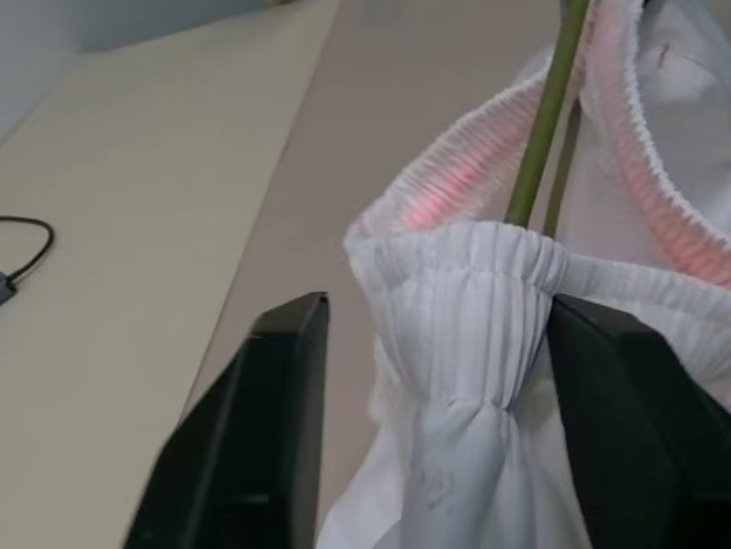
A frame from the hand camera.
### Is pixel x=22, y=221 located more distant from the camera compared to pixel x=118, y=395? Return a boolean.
true

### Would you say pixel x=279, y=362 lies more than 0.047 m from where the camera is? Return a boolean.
true

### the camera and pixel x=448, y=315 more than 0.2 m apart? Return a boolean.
false

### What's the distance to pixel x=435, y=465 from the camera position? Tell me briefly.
The camera is 0.089 m from pixel x=435, y=465.

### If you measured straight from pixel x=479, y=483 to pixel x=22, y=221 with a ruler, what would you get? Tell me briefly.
That's roughly 0.600 m.

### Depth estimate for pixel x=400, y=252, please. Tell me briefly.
Roughly 0.100 m from the viewpoint.

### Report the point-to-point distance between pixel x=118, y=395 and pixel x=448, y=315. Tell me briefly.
Looks like 0.334 m.

